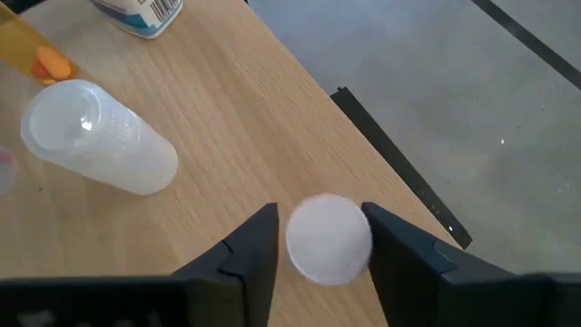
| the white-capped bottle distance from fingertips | 2.5 centimeters. |
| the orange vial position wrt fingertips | Left by 15.0 centimeters, up by 5.8 centimeters, forward by 7.2 centimeters. |
